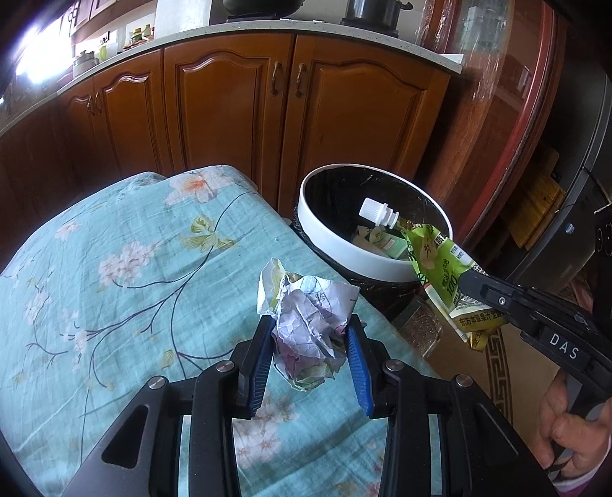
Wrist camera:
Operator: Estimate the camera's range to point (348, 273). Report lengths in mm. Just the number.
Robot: 229
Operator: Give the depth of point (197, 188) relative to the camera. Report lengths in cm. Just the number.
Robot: 28
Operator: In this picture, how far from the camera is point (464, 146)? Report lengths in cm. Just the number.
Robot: 51
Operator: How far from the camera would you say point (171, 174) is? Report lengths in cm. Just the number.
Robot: 81
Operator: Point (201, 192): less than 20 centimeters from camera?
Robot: No
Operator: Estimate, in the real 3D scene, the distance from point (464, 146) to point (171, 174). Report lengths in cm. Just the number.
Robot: 105
